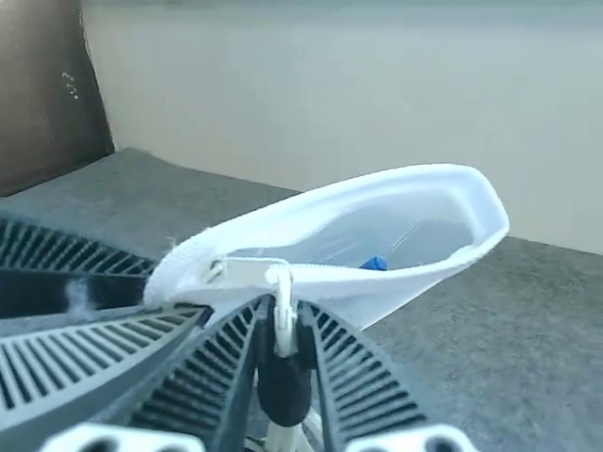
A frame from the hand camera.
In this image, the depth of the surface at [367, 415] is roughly 8.2cm.
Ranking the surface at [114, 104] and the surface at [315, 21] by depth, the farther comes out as the surface at [114, 104].
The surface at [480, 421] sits 27.0cm from the camera.
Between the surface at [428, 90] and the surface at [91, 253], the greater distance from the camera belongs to the surface at [428, 90].
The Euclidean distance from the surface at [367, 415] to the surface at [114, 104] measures 71.2cm.
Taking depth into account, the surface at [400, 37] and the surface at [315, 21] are 9.5cm apart.
